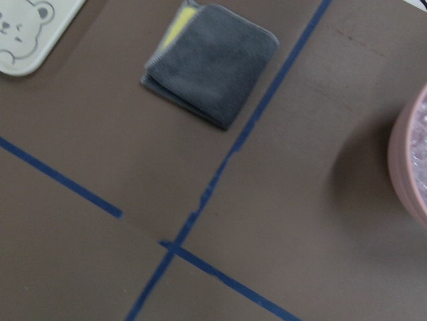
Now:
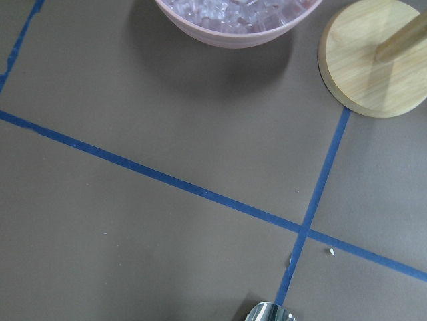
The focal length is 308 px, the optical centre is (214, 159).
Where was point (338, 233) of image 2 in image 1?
out of view
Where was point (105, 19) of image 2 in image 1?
[304, 170]
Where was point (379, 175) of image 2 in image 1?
out of view
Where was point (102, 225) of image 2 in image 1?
out of view
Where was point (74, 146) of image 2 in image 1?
[258, 303]
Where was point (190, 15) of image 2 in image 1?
out of view
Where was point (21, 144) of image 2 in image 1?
[205, 292]
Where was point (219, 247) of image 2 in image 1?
out of view
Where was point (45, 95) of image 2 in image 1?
[235, 243]
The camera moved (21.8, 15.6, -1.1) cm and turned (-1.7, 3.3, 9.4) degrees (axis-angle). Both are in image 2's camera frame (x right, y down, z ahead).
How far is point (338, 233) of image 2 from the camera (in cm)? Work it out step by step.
In image 1: out of view, so can't triangulate
Depth ~ 36.3 cm
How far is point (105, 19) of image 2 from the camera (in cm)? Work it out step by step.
In image 1: (304, 170)
Lens distortion: small
Corrected for the turn = (304, 170) rotated by (1.7, -3.3, -9.4) degrees = (285, 148)
Shift in x = 285 - 105 = 180 px
Pixels from centre = 285 - 214 = 71 px
Depth = (focal length * move right - pixels from centre * move ahead) / shift = (308 * 21.8 - 71 * (-1.1)) / 180 = (6714.4 - (-78.1)) / 180 = 6792.5 / 180 = 37.7 cm
